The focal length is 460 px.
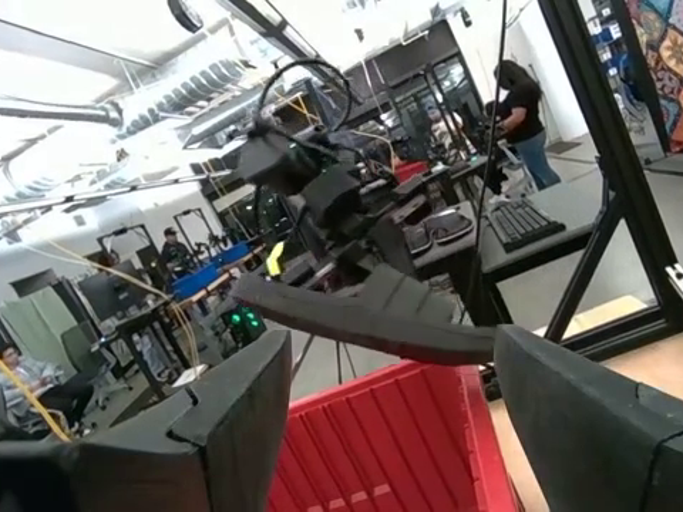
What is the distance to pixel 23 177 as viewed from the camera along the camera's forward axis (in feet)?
14.12

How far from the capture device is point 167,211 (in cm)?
532.9

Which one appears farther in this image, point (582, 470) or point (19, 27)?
point (19, 27)

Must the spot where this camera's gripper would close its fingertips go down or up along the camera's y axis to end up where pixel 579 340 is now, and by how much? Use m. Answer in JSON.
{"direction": "down", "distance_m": 0.118}

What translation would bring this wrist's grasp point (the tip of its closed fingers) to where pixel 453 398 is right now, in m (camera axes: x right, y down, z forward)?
(0.116, 0.144, 0.414)

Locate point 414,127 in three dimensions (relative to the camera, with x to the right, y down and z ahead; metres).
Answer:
(0.781, -1.371, 4.916)

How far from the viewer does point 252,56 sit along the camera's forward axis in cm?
411.0

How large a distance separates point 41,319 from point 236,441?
5897 mm

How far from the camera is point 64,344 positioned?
5.00 meters

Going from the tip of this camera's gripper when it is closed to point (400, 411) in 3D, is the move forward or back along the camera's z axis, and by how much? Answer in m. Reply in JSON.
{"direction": "forward", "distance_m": 0.416}

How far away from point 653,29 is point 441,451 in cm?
403.2

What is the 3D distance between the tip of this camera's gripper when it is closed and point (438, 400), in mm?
451

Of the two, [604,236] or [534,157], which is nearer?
[604,236]

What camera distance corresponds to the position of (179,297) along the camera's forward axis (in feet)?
14.79

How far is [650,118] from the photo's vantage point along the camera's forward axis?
3892mm

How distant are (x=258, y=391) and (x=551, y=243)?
3.754ft

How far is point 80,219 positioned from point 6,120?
4.907 feet

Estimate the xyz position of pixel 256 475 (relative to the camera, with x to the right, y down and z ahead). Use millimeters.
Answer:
(-15, 38, 80)

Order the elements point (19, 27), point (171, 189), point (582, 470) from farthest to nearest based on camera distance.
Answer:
point (171, 189) → point (19, 27) → point (582, 470)

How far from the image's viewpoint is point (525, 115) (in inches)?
128.27

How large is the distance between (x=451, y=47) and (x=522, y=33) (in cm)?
84.3

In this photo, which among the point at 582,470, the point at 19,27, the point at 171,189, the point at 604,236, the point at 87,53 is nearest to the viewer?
the point at 582,470

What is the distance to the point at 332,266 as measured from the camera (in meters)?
0.46

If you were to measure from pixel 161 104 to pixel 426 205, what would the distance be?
4385mm

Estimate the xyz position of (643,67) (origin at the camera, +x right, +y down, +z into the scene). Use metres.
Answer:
(2.408, -1.501, 3.622)

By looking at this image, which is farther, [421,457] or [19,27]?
[19,27]

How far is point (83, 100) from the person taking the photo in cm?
417.7
